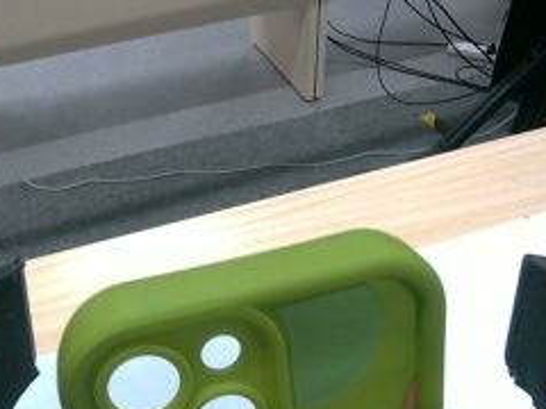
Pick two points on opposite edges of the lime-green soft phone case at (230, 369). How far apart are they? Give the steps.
Real span ≈ 7.6 cm
Endpoints: (60, 369), (442, 369)
Span in the image = 442 - 60 = 382 px
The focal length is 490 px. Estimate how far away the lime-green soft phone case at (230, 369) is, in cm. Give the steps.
Distance = focal length · real span / span in the image = 490 · 7.6 / 382 = 9.7 cm
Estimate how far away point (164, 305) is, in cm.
8.4
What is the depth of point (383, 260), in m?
0.09
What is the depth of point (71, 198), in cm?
141.9
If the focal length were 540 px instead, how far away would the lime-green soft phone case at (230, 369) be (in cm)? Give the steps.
Distance = focal length · real span / span in the image = 540 · 7.6 / 382 = 10.7 cm
